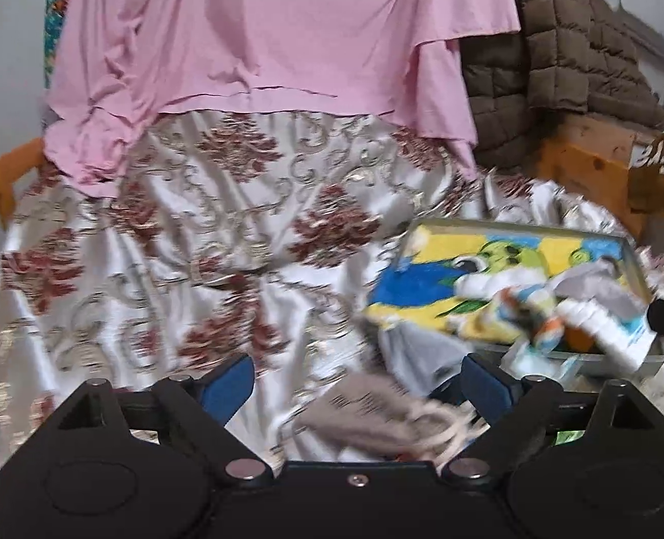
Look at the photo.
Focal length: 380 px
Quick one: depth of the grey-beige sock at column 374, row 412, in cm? The grey-beige sock at column 374, row 412 sits about 28.9cm away.
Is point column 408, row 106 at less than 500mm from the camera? no
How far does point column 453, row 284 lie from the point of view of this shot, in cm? Roughly 51.8cm.
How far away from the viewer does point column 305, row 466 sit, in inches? It's roughly 2.4in from the lens.
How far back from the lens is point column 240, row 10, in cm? It's 81.8cm away.
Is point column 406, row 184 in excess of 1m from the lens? no
